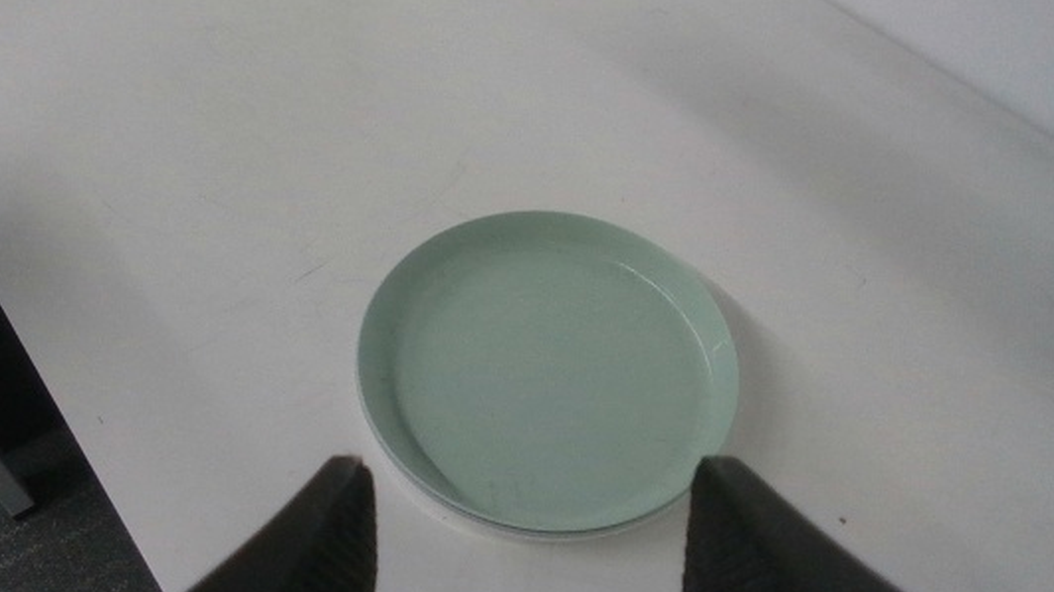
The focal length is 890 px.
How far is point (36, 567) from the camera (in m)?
1.163
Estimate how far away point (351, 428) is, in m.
0.442
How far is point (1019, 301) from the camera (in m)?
0.500
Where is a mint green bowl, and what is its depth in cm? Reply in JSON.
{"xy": [551, 359], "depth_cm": 46.4}
